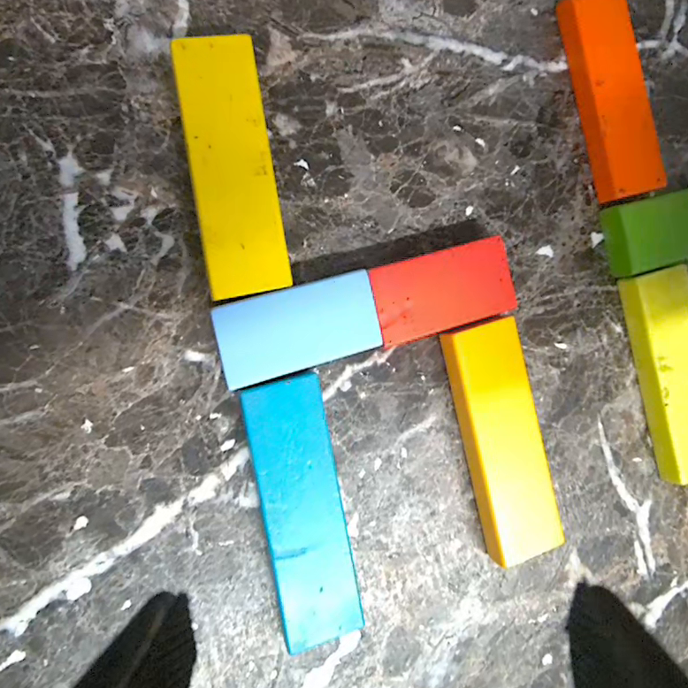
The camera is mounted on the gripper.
Query: Would the red block @ column 442, row 290 make it through a 0.56 inches-wide passage?
Result: no
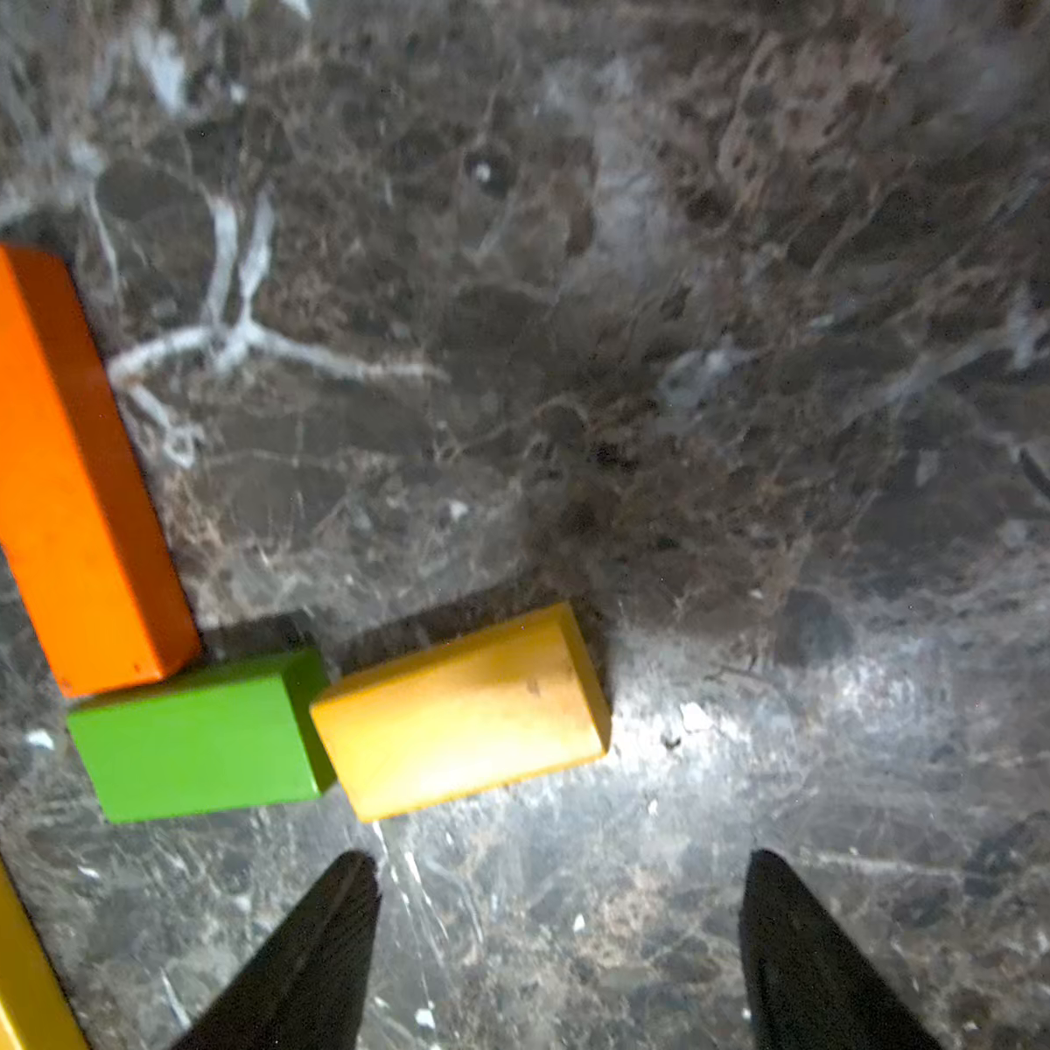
Query: Would the green block @ column 202, row 741 make it through a 0.52 inches-wide passage?
Result: no
